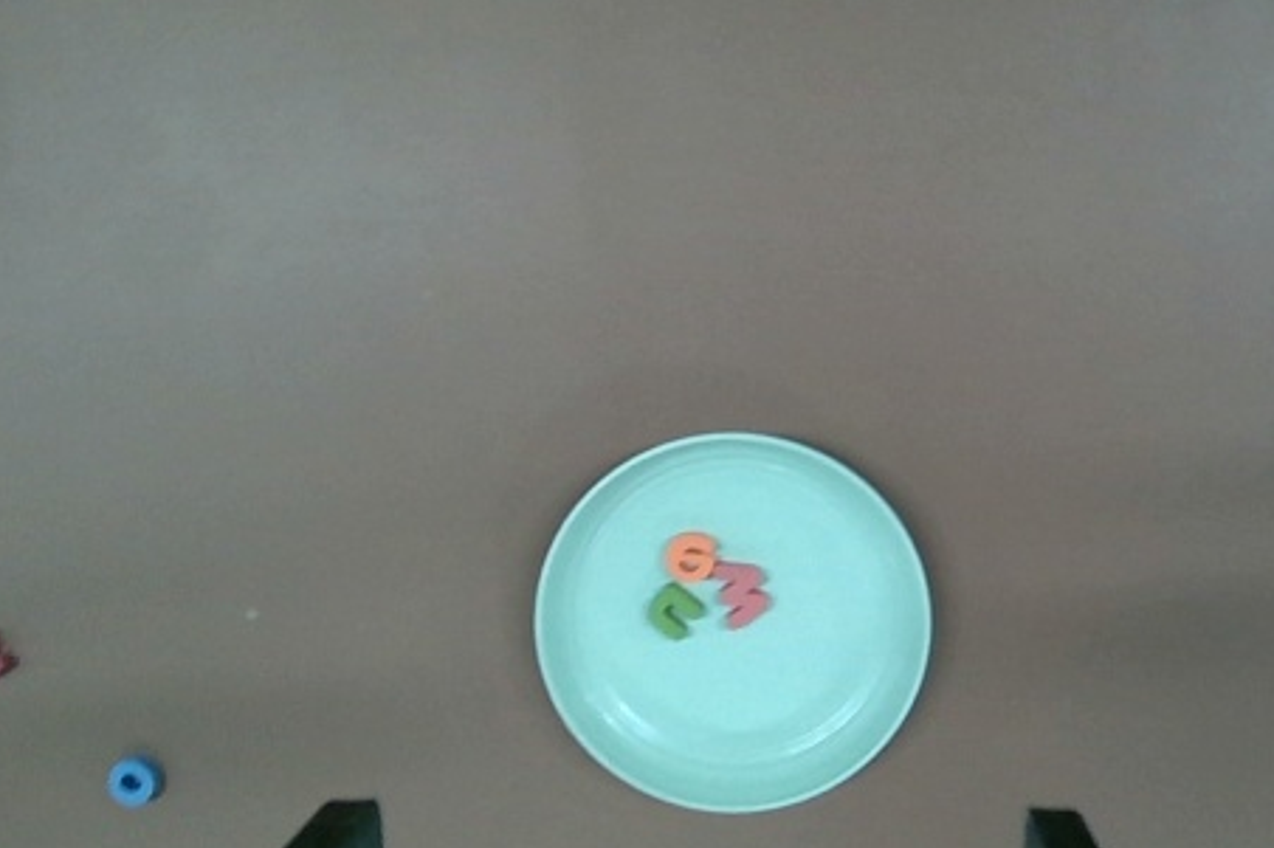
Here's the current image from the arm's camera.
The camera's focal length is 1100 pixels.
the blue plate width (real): 19.9 cm.
